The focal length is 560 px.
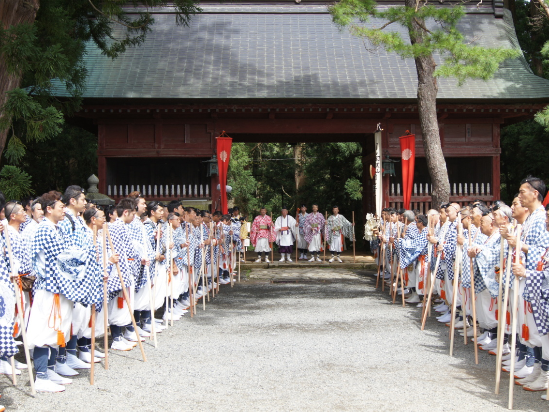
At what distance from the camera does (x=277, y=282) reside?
12.1 metres

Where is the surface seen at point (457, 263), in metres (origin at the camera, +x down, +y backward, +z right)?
(0.60, -5.79, 1.91)

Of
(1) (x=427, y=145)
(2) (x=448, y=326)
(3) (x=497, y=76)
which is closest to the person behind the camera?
(2) (x=448, y=326)

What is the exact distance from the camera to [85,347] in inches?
225

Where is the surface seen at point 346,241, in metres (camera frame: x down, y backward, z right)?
(1.30, -20.55, 2.66)

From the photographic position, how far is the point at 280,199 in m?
27.9

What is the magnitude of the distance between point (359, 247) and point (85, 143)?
942cm

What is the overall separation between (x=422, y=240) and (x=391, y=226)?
1667 mm

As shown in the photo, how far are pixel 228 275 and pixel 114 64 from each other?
673 cm

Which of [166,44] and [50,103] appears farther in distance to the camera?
[166,44]

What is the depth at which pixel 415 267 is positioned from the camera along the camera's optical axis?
364 inches

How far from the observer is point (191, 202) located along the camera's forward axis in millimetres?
13753

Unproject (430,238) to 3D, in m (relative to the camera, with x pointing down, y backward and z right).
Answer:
(0.42, -7.28, 2.05)

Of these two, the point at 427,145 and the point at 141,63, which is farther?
the point at 141,63

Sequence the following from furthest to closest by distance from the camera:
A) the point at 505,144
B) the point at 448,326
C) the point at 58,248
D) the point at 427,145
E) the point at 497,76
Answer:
the point at 505,144, the point at 497,76, the point at 427,145, the point at 448,326, the point at 58,248

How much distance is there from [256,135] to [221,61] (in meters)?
2.41

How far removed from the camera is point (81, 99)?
37.0 ft

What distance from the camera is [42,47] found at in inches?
385

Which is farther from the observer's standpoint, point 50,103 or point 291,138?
point 291,138

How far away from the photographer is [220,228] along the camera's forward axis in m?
11.2

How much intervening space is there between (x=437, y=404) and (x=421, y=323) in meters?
3.28

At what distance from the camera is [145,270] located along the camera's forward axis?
21.8 feet

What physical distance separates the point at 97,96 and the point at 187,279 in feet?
20.6
